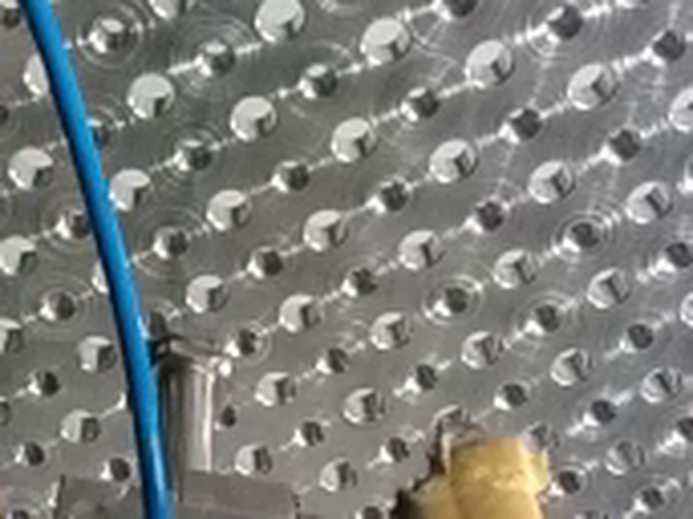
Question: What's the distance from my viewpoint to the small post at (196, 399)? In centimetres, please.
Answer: 24.8 centimetres

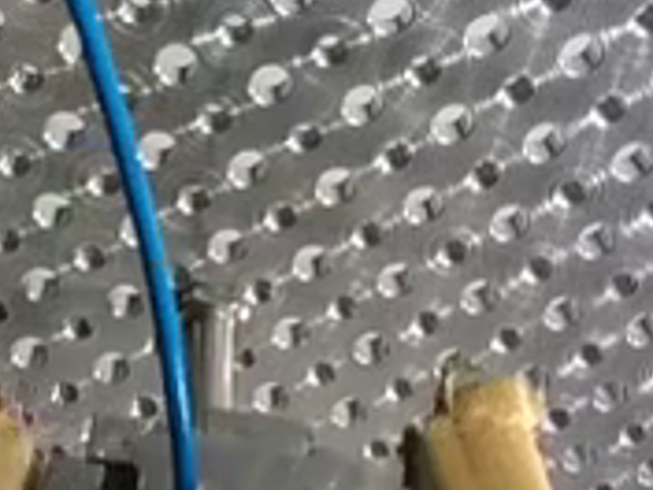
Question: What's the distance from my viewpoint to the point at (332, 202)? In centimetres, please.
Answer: 25.6 centimetres

